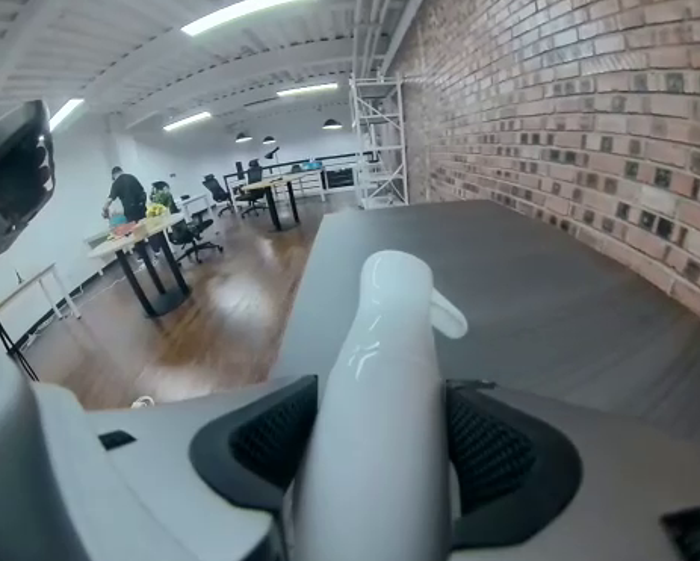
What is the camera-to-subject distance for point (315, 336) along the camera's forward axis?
365 mm

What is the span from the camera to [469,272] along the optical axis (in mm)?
449

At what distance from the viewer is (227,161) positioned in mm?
5053

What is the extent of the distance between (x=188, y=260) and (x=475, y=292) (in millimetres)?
3764

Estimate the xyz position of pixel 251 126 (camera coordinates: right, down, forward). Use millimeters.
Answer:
(-2516, -3700, 4709)

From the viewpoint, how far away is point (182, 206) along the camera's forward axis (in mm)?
3148

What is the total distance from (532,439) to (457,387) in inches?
1.42

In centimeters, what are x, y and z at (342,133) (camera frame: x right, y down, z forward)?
(-25.9, -351.1, 483.7)

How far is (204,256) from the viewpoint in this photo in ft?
10.22

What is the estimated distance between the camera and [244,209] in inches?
205.12

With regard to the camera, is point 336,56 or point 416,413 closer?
point 416,413

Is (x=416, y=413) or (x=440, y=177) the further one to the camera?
(x=440, y=177)

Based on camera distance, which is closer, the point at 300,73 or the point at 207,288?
the point at 207,288

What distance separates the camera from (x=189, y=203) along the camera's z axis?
3415 millimetres

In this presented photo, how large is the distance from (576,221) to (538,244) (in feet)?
0.87

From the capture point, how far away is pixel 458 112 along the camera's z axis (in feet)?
3.86

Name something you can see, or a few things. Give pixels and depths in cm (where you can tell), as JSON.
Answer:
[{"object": "brick wall", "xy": [650, 77]}, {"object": "table", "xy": [560, 291], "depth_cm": 33.8}]

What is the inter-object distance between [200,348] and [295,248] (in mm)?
1641
